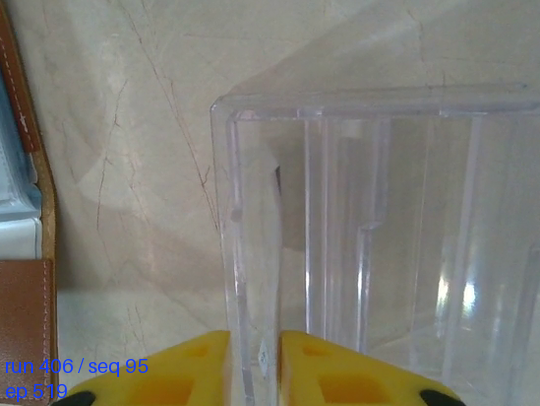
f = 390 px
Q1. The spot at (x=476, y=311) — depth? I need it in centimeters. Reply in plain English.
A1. 13.8 centimeters.

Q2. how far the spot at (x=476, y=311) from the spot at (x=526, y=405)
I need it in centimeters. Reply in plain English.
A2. Close to 4.4 centimeters.

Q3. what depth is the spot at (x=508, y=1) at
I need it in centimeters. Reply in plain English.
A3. Its depth is about 11.1 centimeters.

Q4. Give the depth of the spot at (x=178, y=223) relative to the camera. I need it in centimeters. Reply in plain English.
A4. It's roughly 14.8 centimeters from the lens.

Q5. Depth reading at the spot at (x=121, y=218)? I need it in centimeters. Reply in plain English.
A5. 15.1 centimeters or so.

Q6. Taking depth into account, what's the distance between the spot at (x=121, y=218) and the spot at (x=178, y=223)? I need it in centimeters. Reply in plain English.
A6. Around 2.4 centimeters.

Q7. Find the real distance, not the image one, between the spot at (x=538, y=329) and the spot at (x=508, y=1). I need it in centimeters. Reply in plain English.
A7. Around 10.6 centimeters, point to point.

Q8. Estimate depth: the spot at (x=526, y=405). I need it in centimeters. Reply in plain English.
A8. 14.6 centimeters from the camera.

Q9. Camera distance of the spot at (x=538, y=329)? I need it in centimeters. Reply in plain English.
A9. About 13.7 centimeters.

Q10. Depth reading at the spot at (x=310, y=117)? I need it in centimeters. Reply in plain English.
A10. Close to 12.8 centimeters.

